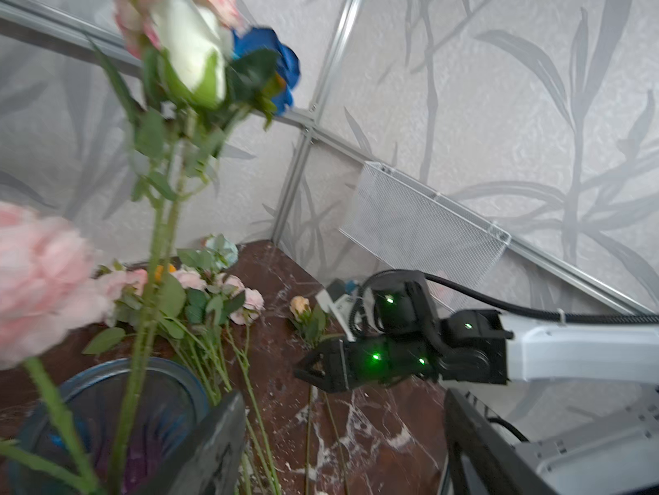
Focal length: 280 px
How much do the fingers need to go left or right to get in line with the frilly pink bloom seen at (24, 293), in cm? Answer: left by 13.3 centimetres
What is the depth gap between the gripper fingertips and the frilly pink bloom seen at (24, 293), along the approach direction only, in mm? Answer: 36 millimetres
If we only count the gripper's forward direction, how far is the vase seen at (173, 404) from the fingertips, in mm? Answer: 86 millimetres
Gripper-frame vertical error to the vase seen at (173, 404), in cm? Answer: down by 11.9 centimetres
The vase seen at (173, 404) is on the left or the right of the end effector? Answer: left
